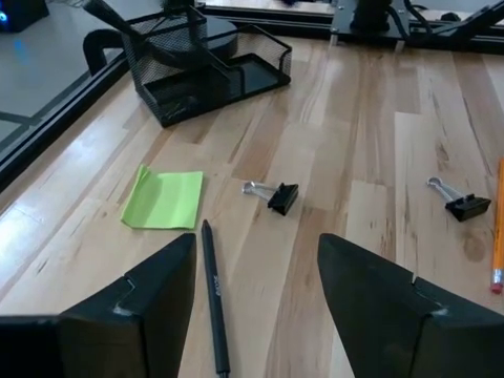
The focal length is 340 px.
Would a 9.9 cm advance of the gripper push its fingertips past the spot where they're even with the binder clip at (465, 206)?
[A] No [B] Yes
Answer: A
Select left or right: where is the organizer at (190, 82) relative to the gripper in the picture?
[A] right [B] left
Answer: B
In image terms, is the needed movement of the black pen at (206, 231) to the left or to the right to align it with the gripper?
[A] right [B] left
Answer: A
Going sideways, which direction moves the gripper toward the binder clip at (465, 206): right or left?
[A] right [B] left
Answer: A
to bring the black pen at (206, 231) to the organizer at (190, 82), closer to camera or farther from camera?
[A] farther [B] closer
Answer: A
